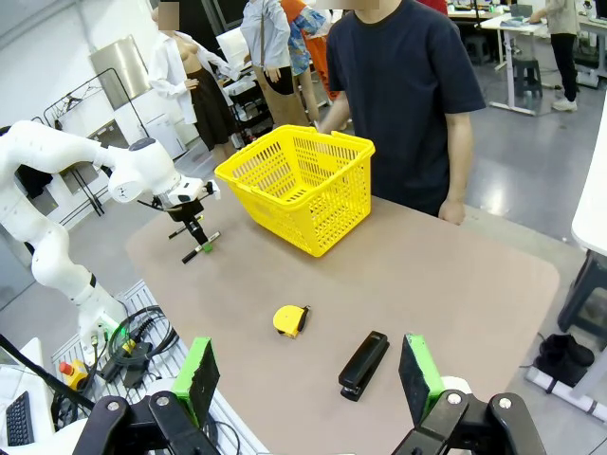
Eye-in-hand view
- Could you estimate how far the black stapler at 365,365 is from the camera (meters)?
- 0.511 m.
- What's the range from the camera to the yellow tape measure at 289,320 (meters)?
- 0.644 m.
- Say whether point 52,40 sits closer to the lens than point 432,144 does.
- No.
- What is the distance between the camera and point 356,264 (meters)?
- 0.733 m.
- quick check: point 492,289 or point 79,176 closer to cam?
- Point 492,289.
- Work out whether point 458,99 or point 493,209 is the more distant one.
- Point 493,209.
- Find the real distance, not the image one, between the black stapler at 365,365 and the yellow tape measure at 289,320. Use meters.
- 0.187 m.
